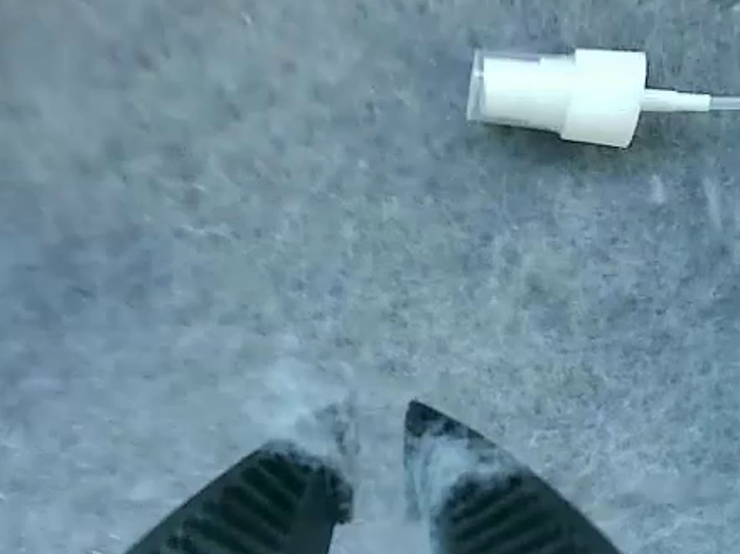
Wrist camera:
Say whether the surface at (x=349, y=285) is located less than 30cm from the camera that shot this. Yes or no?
yes
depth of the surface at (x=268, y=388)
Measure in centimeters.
22.5
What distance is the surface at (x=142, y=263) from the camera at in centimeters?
22.6
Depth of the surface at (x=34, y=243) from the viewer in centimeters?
23.0
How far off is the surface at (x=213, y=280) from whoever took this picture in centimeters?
22.4
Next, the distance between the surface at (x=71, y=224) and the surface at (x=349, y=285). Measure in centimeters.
8.5
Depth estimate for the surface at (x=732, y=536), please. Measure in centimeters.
21.3
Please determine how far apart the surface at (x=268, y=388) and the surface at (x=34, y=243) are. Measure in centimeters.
8.2
